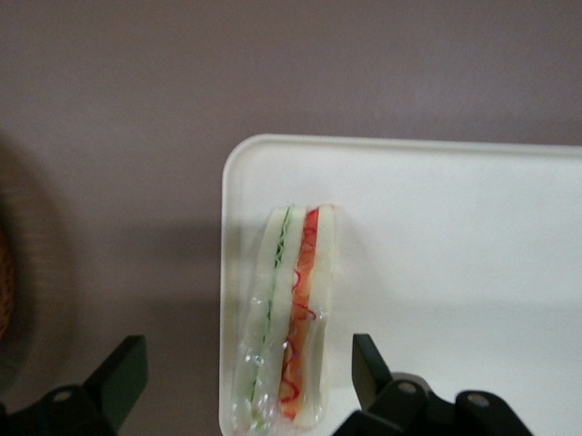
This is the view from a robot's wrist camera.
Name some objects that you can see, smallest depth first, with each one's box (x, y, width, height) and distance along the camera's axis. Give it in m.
wrapped sandwich: [233, 205, 101, 228]; 0.226 m
white plastic tray: [220, 135, 362, 300]; 0.261 m

